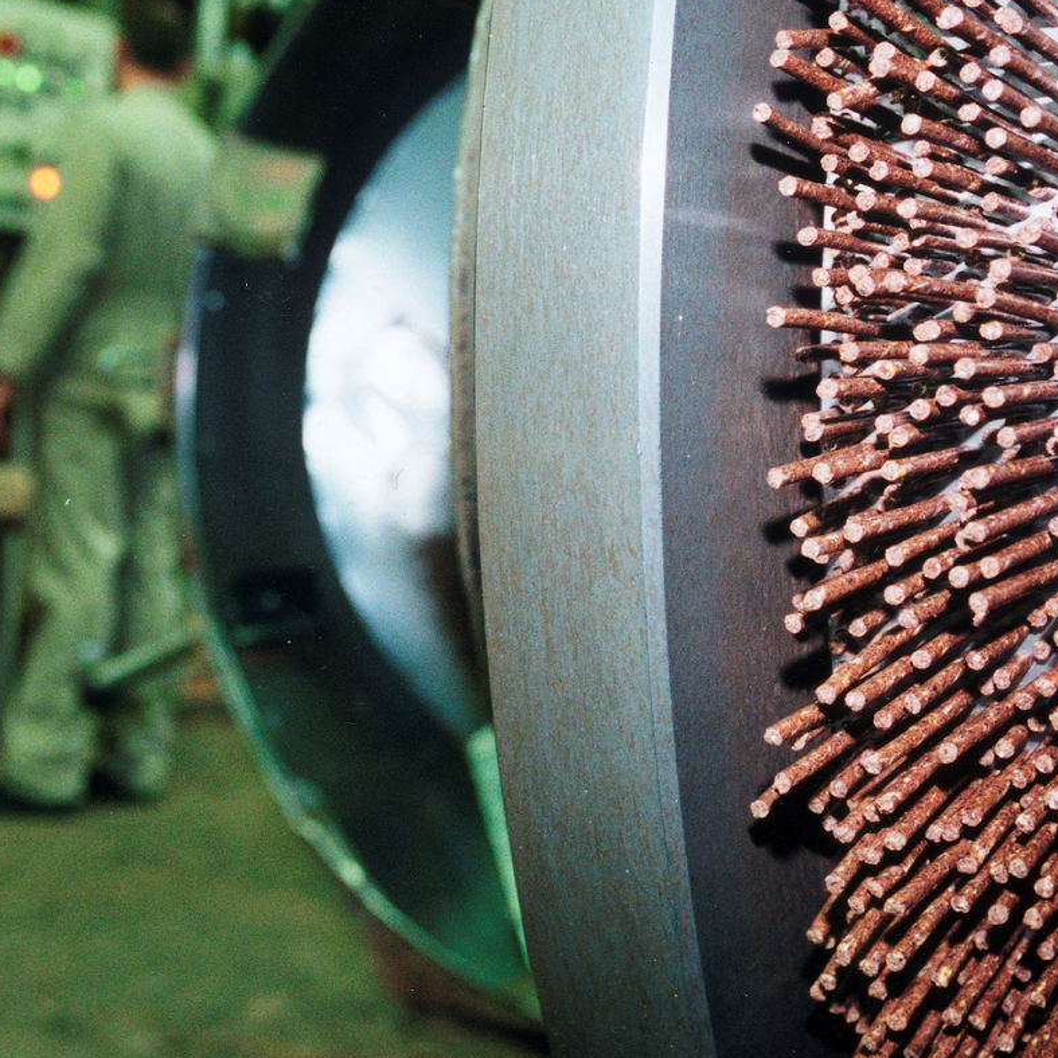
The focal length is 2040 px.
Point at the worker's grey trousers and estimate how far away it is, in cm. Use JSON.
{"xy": [94, 606], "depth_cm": 442.7}
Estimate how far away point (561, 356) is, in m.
1.886
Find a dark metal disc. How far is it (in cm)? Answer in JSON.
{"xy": [352, 438], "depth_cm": 280.2}
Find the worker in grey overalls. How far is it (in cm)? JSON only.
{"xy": [108, 432], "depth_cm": 450.4}
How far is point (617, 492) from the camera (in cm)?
185.6
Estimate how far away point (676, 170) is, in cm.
186.5
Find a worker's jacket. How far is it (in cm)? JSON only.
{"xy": [109, 260], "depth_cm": 445.9}
